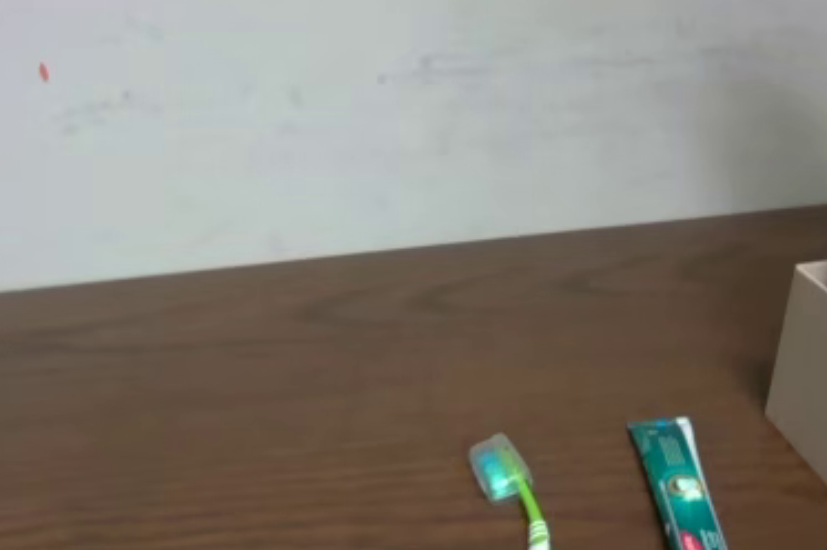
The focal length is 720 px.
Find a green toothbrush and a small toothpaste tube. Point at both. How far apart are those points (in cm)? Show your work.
Green toothbrush: pixel (499, 466), depth ≈ 36.3 cm
Small toothpaste tube: pixel (661, 438), depth ≈ 36.7 cm
Difference across the image ≈ 8.4 cm
Depth difference = 36.7 − 36.3 = 0.4 cm
Total distance = √(difference across the image² + depth difference²) = √(8.4² + 0.4²) = 8.4 cm
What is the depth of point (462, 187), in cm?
61.4
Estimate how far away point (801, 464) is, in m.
0.37
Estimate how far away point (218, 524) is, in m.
0.35
